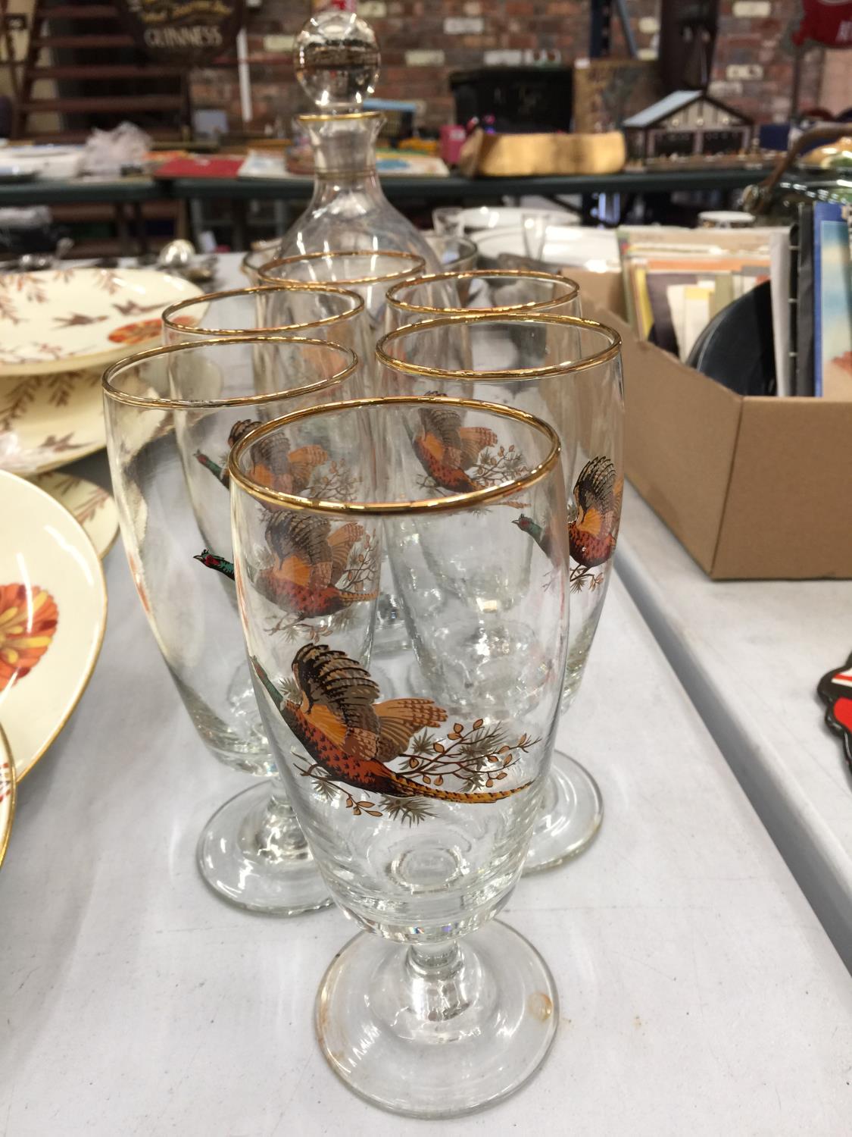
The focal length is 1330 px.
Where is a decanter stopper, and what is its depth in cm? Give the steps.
Position in the image: (336, 61)
Endpoints: (332, 9), (341, 111)
Size in the image = √((341 − 332)² + (111 − 9)²) = 102 px
Physical size ≈ 6.0 cm
Distance = focal length × physical size ÷ size in the image = 1330 × 6.0 ÷ 102 = 78.2 cm
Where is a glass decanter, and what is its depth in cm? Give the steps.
Position in the image: (344, 145)
Endpoints: (329, 11), (358, 248)
Size in the image = √((358 − 329)² + (248 − 11)²) = 239 px
Physical size ≈ 14.0 cm
Distance = focal length × physical size ÷ size in the image = 1330 × 14.0 ÷ 239 = 77.9 cm
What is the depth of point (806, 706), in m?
0.605
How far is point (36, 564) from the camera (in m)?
0.629
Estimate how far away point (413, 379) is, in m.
0.501
